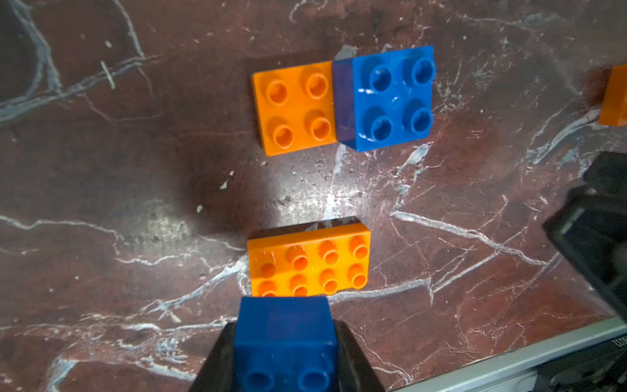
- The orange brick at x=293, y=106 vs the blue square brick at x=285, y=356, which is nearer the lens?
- the blue square brick
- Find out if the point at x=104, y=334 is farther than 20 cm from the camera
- no
